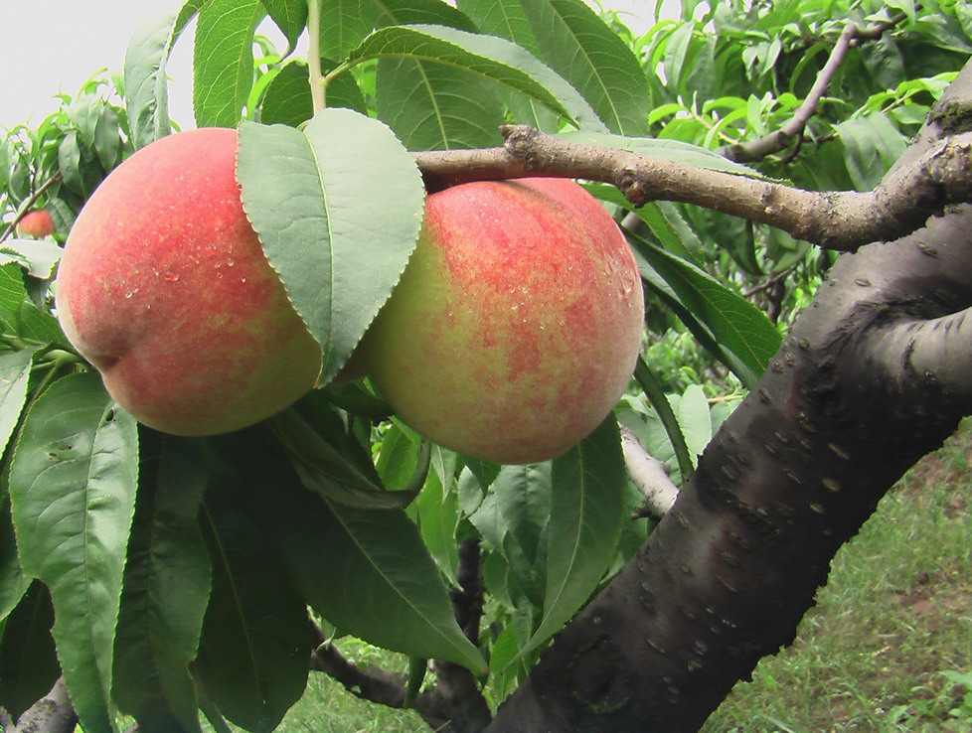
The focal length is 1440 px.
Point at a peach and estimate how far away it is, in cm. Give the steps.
Pixel: (182, 292)
Endpoints: (131, 158), (233, 429)
Span in pixels = sqrt((233 - 131)^2 + (429 - 158)^2) = 290 px
Actual span ≈ 8.1 cm
Depth = focal length * actual span / span in pixels = 1440 * 8.1 / 290 = 40.2 cm
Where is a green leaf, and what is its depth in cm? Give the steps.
Pixel: (332, 219)
Endpoints: (314, 117), (344, 364)
Span in pixels = sqrt((344 - 314)^2 + (364 - 117)^2) = 249 px
Actual span ≈ 6.5 cm
Depth = focal length * actual span / span in pixels = 1440 * 6.5 / 249 = 37.6 cm
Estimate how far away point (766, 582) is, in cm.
49.0
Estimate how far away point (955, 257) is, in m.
0.474
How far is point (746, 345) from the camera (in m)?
0.520
